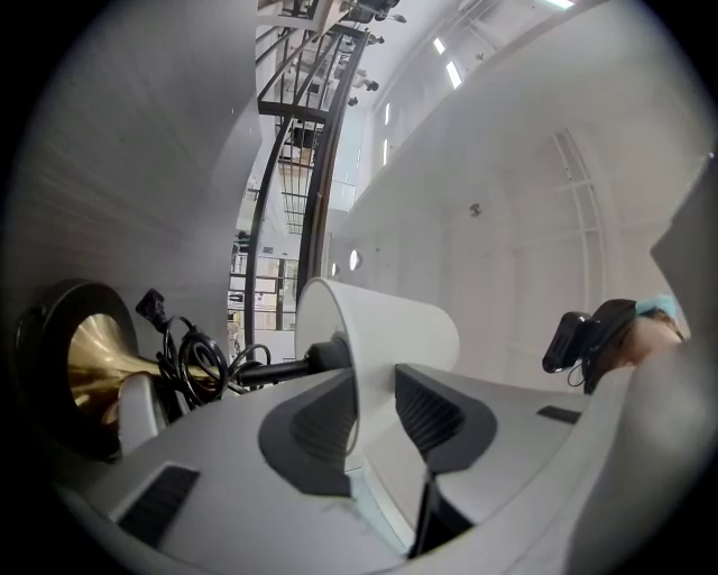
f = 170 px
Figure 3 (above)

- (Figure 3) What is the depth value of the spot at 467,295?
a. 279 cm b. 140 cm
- a
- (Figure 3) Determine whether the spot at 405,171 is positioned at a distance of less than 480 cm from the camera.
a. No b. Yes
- b
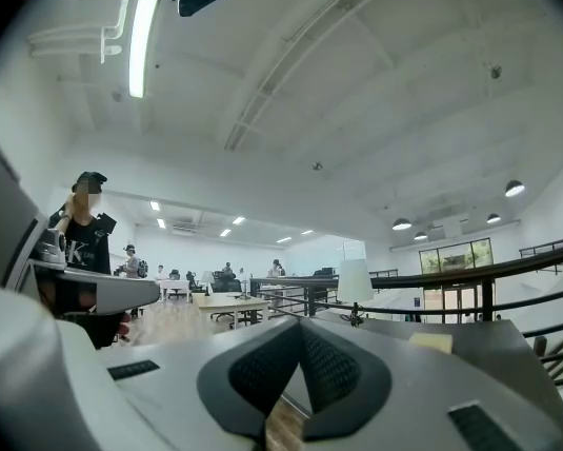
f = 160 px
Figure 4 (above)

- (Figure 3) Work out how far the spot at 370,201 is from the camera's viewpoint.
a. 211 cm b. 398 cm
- b
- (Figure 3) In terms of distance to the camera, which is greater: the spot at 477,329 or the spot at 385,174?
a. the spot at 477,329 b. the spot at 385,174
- b
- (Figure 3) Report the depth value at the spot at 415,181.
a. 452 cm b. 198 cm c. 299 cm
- c
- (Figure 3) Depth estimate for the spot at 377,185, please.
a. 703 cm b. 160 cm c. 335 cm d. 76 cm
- c
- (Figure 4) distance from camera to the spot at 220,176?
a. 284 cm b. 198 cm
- a
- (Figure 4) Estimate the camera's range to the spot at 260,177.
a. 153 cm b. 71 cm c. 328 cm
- c
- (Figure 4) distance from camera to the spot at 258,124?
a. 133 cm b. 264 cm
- b
